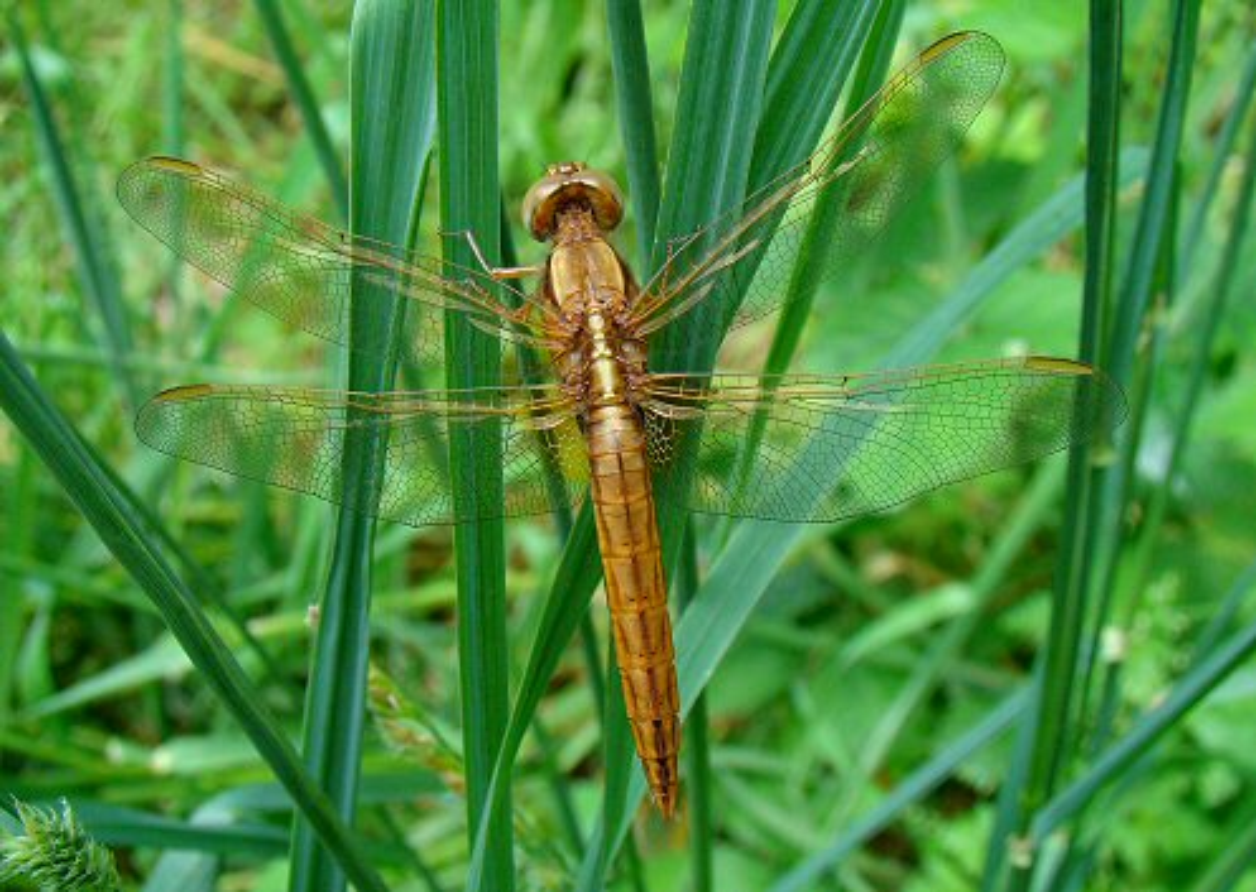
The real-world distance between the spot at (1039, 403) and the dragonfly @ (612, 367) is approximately 2.7cm.
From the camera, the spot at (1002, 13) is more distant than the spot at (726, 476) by 5.7cm.
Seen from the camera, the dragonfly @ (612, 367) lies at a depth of 13.8cm.
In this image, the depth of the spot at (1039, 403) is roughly 13.6cm.
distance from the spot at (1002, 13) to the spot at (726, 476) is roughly 7.6cm
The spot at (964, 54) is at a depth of 13.5cm.
